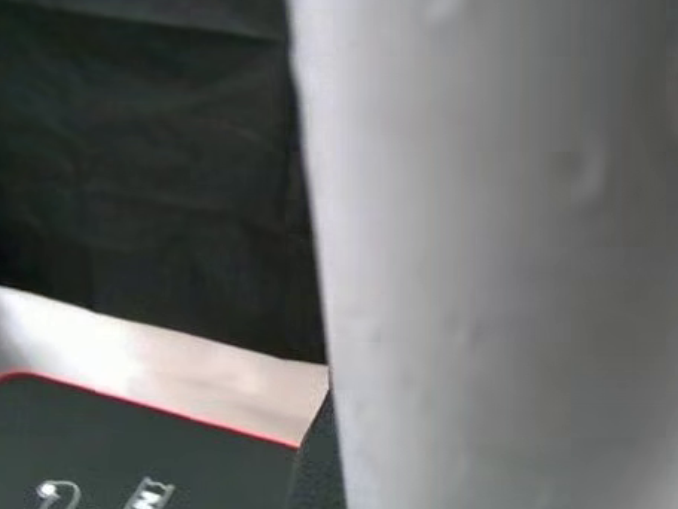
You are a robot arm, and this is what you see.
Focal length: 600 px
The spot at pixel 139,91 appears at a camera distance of 55.1 centimeters.
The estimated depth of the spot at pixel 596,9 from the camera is 3.8 centimeters.
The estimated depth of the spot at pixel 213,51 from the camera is 51.6 centimeters.
